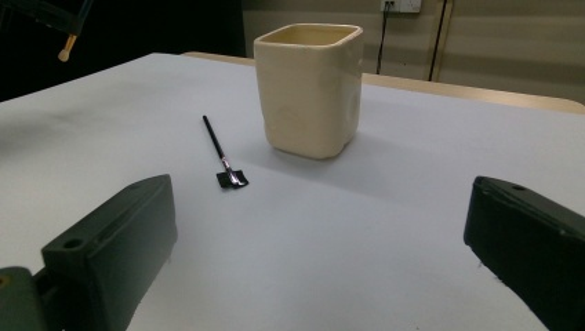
> In this image, which is closer: the cup at pixel [308, 88] or the flat brush at pixel [222, 156]?
1: the cup
2: the flat brush
1
> Which is the more distant of pixel [25, 141] and pixel [191, 208]?
1: pixel [191, 208]
2: pixel [25, 141]
2
> Report the depth value at pixel [75, 112].
1: 0.251 m
2: 0.439 m
3: 0.768 m
2
